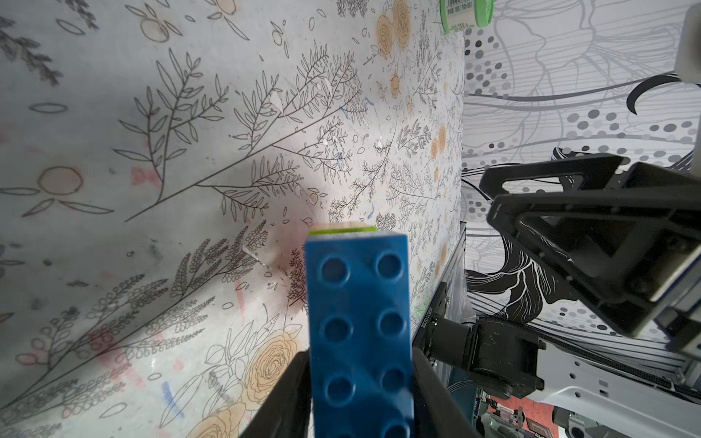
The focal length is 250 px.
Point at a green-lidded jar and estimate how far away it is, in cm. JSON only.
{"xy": [463, 14], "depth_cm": 30.8}
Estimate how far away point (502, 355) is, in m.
0.33
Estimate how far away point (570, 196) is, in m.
0.11
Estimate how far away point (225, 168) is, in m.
0.11
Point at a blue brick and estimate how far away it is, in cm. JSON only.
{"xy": [356, 263], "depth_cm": 7.5}
